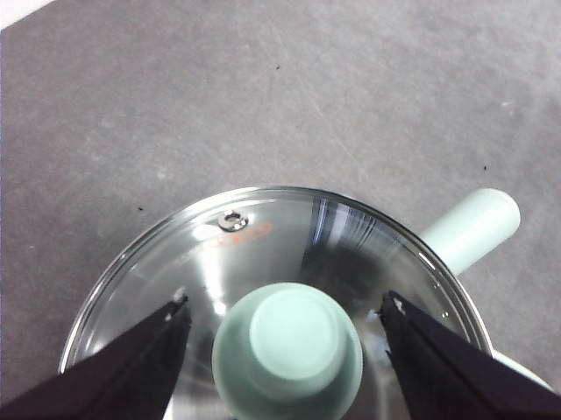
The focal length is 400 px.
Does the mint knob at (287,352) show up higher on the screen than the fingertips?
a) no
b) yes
a
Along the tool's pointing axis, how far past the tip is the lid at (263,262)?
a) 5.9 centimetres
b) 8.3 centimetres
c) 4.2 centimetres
a
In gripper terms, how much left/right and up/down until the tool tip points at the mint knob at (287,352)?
0.1 centimetres left / 0.4 centimetres down
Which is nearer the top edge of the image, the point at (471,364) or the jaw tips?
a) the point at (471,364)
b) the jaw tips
b
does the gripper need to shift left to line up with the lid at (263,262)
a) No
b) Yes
b
